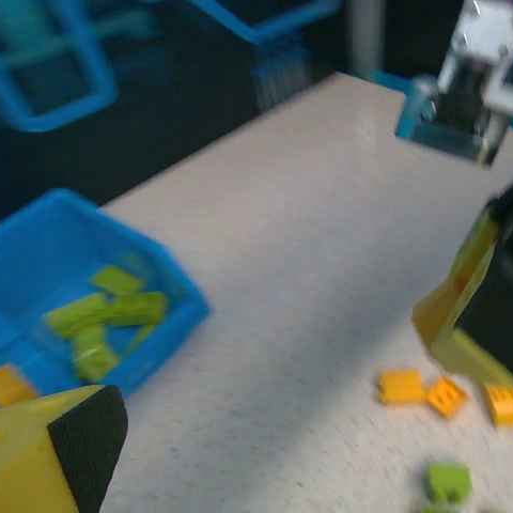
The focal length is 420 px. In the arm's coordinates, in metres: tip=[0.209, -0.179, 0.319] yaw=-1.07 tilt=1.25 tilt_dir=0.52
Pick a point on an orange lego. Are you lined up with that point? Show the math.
Orange lego: pixel (445, 395)
Going straight down, the gripper lands: below the picture
Error right in the picture ≈ 0.099 m
Error up in the picture ≈ 0.144 m
Picture right, in the arm's axes = (cos(yaw), sin(yaw)) = (cos(-1.07), sin(-1.07)) = (0.480, -0.877)
Picture up, in the arm's axes = (-sin(yaw), cos(yaw)) = (0.877, 0.480)
Move = error right · picture right + error up · picture up = 0.099 · (0.480, -0.877) + 0.144 · (0.877, 0.480) = (0.174, -0.018) m
Goal = tip + move = (0.209, -0.179) + (0.174, -0.018) = (0.383, -0.197) m
Length of the move = √(0.174² + (-0.018)²) = 0.175 m
Lined up (within 0.02 m)? 0.175 ≥ 0.02, so no
